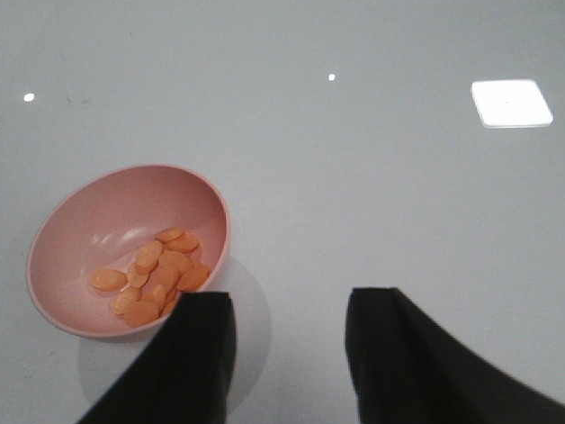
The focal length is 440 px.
3D distance between the point at column 550, row 96 and the point at column 374, row 185 (cm):
20.8
distance the point at column 16, row 130 to the point at column 192, row 93 (cm):
18.5
larger camera distance the point at column 218, row 404 or the point at column 328, row 48:
point at column 328, row 48
